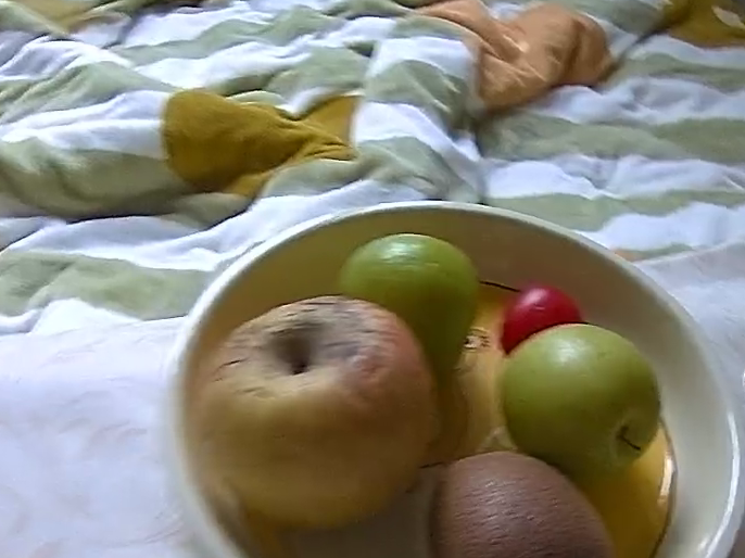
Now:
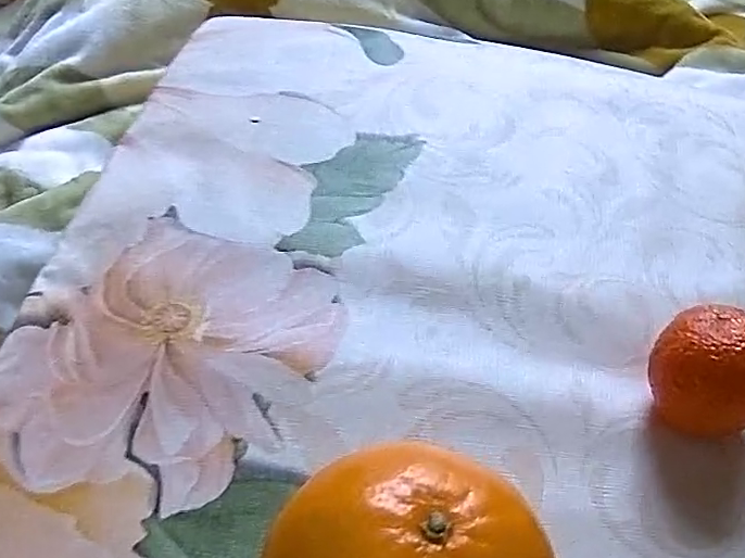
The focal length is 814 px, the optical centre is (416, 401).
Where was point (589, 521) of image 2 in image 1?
out of view
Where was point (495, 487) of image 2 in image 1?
out of view
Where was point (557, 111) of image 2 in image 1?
out of view
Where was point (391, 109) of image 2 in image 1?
out of view
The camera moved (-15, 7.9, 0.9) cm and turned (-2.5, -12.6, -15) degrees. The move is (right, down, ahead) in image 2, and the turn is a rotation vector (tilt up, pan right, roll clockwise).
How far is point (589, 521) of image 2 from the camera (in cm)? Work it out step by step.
Match in image 1: out of view, so can't triangulate
Estimated depth ≈ 19.5 cm
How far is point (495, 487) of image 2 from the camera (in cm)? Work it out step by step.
Match in image 1: out of view, so can't triangulate
Estimated depth ≈ 15.3 cm
